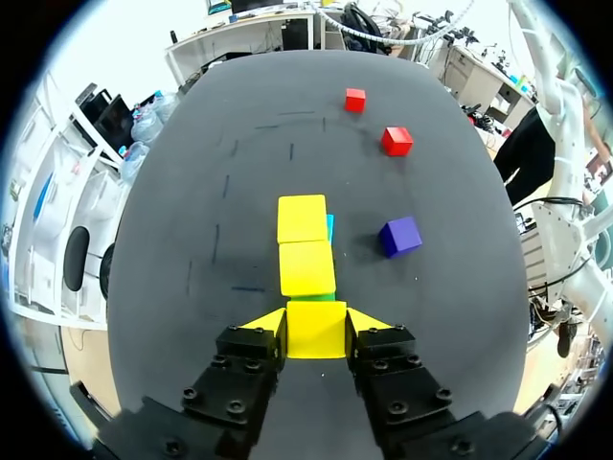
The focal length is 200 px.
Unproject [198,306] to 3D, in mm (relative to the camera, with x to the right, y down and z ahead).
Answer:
(-129, 79, 186)

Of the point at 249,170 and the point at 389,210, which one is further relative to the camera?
the point at 249,170

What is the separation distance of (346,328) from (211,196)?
225mm

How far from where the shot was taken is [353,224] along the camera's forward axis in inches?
8.56

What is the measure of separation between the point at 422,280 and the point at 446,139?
261 mm

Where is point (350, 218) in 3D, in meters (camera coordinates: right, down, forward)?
(0.038, -0.017, 0.220)

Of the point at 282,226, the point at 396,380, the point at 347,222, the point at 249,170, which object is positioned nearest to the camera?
the point at 396,380

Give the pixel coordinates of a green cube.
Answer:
[312,298]

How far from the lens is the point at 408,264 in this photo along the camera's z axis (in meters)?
0.201

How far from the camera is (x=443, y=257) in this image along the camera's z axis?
20.3 cm

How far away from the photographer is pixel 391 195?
0.230 meters

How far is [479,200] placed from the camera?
0.759 ft

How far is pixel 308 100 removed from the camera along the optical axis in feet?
0.984

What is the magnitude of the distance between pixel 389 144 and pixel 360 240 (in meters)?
0.140

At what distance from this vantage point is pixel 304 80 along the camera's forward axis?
330mm

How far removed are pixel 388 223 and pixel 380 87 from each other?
1.096 feet

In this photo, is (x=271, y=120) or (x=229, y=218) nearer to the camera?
(x=229, y=218)

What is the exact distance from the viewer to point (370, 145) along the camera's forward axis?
259 millimetres
